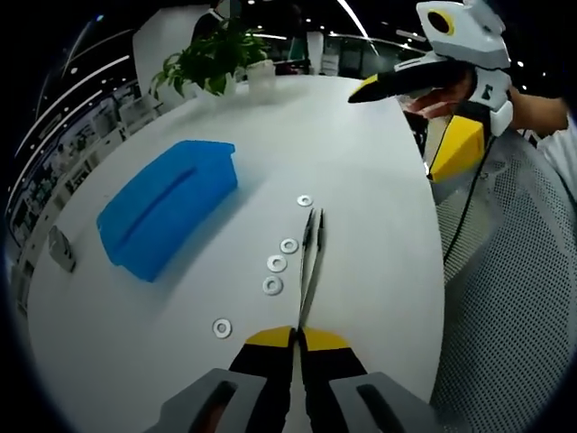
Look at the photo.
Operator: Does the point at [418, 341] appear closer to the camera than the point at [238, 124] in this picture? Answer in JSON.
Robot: {"estimate": true}
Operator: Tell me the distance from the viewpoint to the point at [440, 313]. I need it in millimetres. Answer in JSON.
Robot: {"estimate_mm": 118}
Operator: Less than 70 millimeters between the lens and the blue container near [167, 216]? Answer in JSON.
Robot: {"estimate": false}
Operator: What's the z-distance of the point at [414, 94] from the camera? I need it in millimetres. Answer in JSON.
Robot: {"estimate_mm": 130}
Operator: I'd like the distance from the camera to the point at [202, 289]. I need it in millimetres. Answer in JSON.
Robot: {"estimate_mm": 141}
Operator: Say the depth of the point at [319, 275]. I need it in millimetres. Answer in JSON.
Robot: {"estimate_mm": 148}
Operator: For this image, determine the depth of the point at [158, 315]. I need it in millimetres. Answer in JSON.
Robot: {"estimate_mm": 124}
